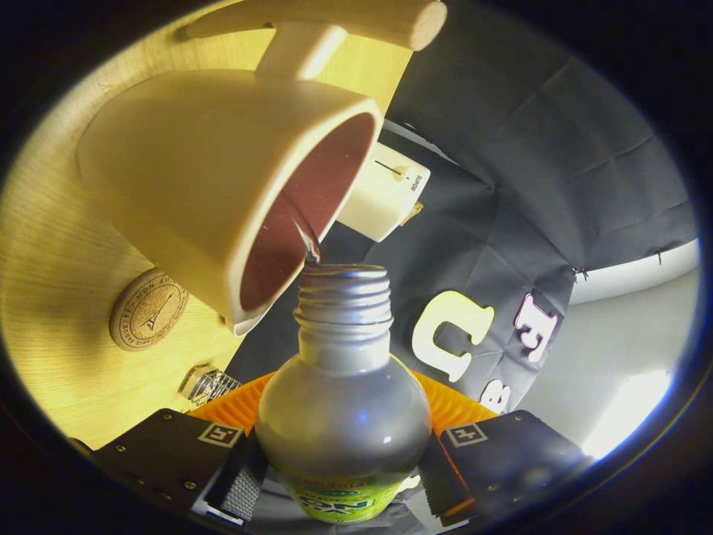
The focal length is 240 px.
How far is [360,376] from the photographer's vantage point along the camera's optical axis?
0.074 m

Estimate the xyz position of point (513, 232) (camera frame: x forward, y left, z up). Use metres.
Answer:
(0.898, -0.688, 0.180)

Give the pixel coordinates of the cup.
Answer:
[219, 186]

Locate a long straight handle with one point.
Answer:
(324,15)

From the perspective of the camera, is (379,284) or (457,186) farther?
(457,186)

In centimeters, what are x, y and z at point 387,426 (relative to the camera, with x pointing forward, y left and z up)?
(6.2, -1.1, -5.8)

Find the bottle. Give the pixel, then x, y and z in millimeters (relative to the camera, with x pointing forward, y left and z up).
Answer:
(342, 394), at (68, 4, -46)

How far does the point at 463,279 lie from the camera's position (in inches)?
31.15

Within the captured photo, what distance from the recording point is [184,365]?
22.8 cm

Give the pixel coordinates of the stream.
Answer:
(310, 241)

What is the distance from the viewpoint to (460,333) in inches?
30.09

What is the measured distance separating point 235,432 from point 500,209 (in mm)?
1132

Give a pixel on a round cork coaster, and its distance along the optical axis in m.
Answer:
(149, 309), 0.118 m

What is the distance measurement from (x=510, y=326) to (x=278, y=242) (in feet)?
3.417

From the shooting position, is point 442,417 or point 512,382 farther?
point 512,382

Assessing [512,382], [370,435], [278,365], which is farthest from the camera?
[512,382]

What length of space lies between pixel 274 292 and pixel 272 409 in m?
0.050

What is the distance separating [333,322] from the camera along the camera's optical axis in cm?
7.4

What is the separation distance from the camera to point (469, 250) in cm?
81.6

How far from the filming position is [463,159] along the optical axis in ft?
2.896

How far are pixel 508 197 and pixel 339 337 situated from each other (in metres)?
1.174

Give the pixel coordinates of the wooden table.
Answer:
(49, 267)

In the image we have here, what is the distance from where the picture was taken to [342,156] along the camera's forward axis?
0.082 meters
